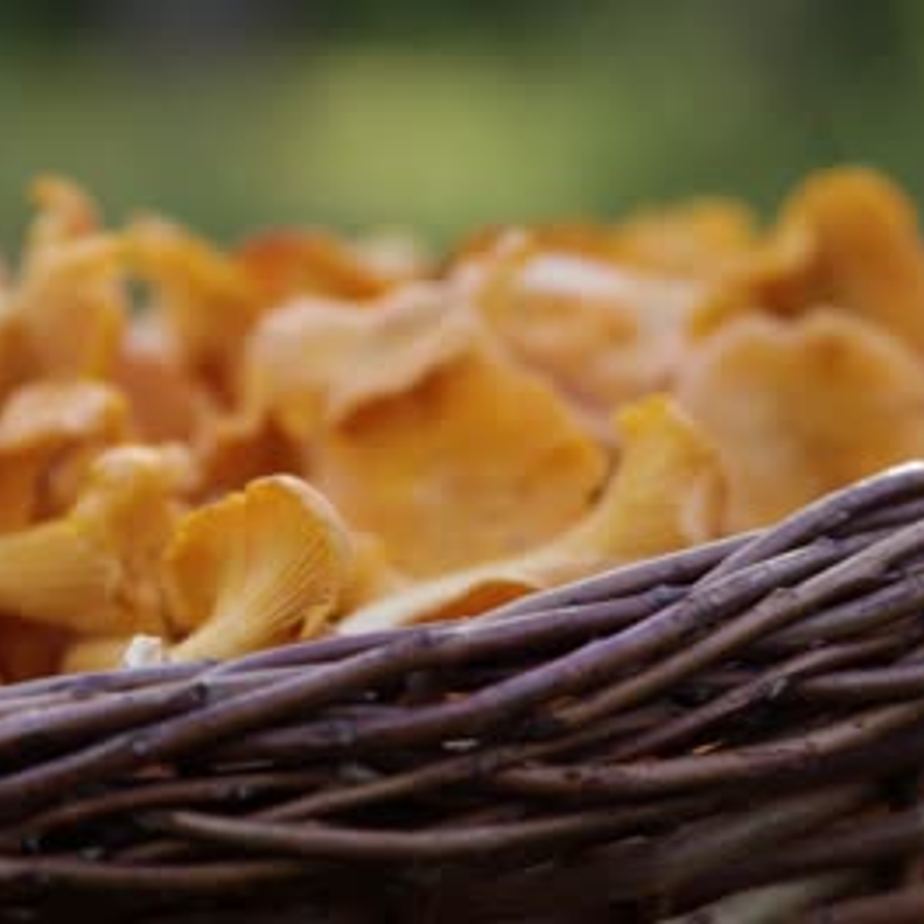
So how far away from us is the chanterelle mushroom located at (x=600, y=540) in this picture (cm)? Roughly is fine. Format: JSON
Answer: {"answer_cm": 47}
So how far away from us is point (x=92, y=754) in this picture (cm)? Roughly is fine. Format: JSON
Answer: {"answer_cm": 39}
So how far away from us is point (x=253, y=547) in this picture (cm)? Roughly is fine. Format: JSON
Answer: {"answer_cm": 44}
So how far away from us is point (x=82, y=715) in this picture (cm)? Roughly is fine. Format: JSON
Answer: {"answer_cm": 39}
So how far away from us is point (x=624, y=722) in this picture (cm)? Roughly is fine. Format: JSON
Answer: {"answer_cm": 41}
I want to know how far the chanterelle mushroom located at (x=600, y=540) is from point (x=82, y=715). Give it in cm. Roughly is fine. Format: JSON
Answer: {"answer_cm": 11}
